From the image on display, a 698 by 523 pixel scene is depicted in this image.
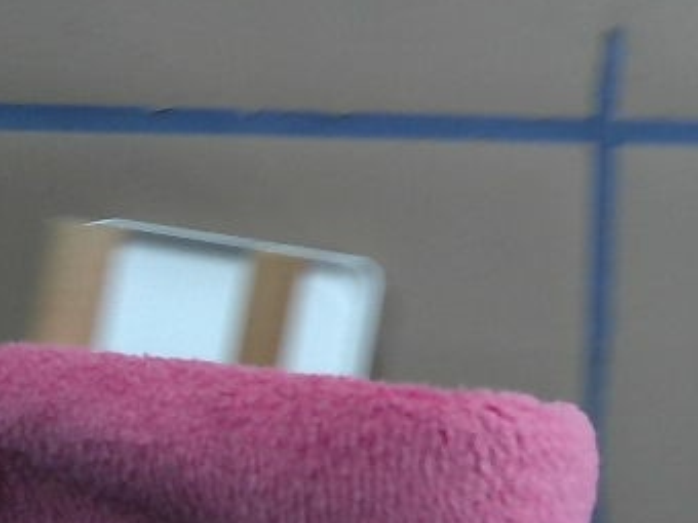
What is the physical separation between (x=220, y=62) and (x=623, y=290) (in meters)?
0.17

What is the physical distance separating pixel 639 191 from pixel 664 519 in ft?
0.42

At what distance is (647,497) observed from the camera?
35.4cm

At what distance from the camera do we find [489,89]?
0.36m

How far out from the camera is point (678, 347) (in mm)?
355

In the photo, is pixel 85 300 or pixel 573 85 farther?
pixel 573 85

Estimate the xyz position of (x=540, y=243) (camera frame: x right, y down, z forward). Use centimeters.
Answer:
(7.2, -0.7, 35.5)

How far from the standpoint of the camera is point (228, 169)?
356 mm

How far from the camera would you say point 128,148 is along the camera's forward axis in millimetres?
356

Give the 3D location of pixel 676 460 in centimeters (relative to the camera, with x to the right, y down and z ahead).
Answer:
(12.6, 7.7, 35.4)

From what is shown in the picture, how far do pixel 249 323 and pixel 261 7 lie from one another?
0.504 feet

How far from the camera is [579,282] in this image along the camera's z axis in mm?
355

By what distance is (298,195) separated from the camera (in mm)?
356

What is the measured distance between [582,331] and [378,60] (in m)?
0.13

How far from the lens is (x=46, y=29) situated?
1.170 feet

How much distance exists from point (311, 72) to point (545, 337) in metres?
0.13

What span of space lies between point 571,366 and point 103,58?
205mm

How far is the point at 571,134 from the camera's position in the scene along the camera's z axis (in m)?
0.36

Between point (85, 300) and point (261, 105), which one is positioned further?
point (261, 105)

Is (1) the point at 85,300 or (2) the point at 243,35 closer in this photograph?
(1) the point at 85,300

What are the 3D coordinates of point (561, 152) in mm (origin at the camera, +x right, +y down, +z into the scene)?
(80, -41, 356)
